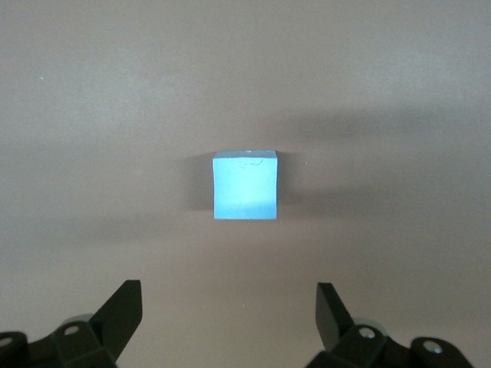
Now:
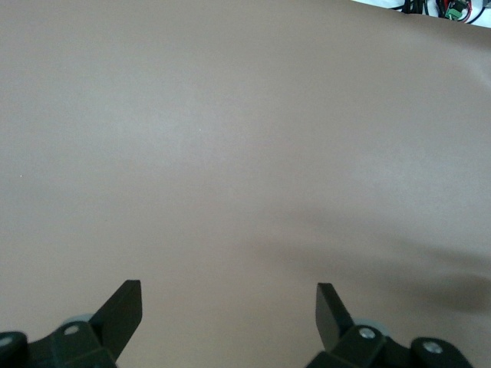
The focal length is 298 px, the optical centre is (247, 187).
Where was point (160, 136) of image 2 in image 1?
out of view
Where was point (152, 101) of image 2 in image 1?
out of view
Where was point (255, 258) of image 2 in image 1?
[215, 268]
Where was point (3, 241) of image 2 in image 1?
out of view
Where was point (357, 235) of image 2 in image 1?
[379, 185]
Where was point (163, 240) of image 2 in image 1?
[61, 278]
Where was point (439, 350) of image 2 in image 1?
on the gripper
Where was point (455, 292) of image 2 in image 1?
out of view
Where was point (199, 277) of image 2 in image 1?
hidden
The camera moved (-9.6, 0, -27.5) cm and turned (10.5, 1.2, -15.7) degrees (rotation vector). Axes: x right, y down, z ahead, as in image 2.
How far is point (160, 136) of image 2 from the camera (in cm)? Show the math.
Same point in image 1: out of view, so can't triangulate
Depth ≈ 60.6 cm
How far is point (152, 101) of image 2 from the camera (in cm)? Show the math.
Same point in image 1: out of view, so can't triangulate
Depth ≈ 60.2 cm
